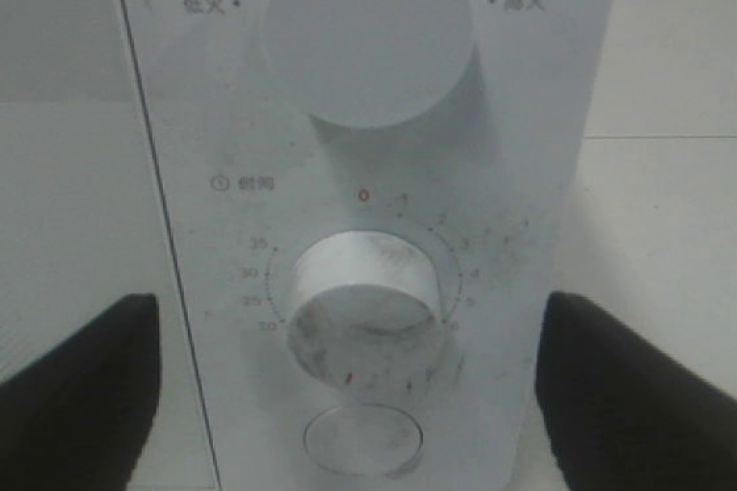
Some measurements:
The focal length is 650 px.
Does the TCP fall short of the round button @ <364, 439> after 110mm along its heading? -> no
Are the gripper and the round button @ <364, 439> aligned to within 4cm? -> no
